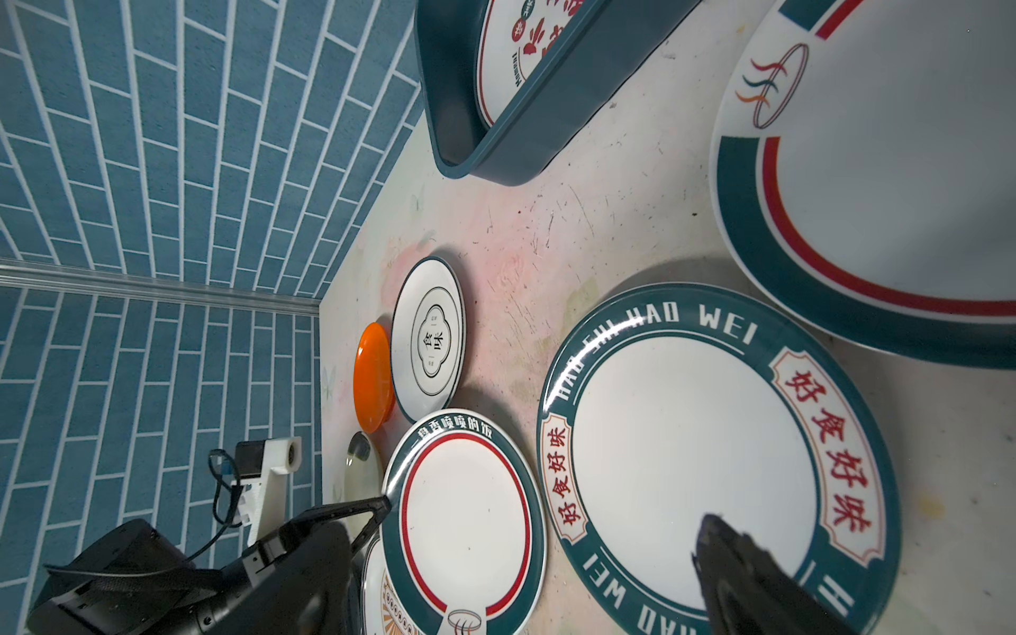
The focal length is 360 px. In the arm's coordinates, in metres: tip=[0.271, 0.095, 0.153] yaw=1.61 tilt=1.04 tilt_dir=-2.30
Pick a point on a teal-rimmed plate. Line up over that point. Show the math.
Teal-rimmed plate: at (704, 413)
Spot straight below the gripper: (727, 470)
Offset right in the image ≈ -0.009 m
Offset up in the image ≈ 0.026 m
Image right, in the arm's axes = (cos(yaw), sin(yaw)) = (cos(1.61), sin(1.61)) = (-0.039, 0.999)
Image up, in the arm's axes = (-sin(yaw), cos(yaw)) = (-0.999, -0.039)
Move = offset right × image right + offset up × image up = -0.009 × (-0.039, 0.999) + 0.026 × (-0.999, -0.039) = (-0.026, -0.010) m
Goal = tip + move = (0.271, 0.095) + (-0.026, -0.010) = (0.245, 0.085) m
Distance to move = √((-0.026)² + (-0.010)²) = 0.028 m
Already lined up (within 0.02 m)? 0.028 ≥ 0.02, so no
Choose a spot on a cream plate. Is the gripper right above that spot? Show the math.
Cream plate: at (862, 166)
Spot straight below the gripper: (727, 470)
Offset right in the image ≈ 0.066 m
Offset up in the image ≈ 0.127 m
Image right, in the arm's axes = (cos(yaw), sin(yaw)) = (cos(1.61), sin(1.61)) = (-0.039, 0.999)
Image up, in the arm's axes = (-sin(yaw), cos(yaw)) = (-0.999, -0.039)
Move = offset right × image right + offset up × image up = 0.066 × (-0.039, 0.999) + 0.127 × (-0.999, -0.039) = (-0.129, 0.061) m
Goal = tip + move = (0.271, 0.095) + (-0.129, 0.061) = (0.142, 0.156) m
Distance to move = √((-0.129)² + 0.061²) = 0.143 m
Lined up (within 0.02 m)? 0.143 ≥ 0.02, so no
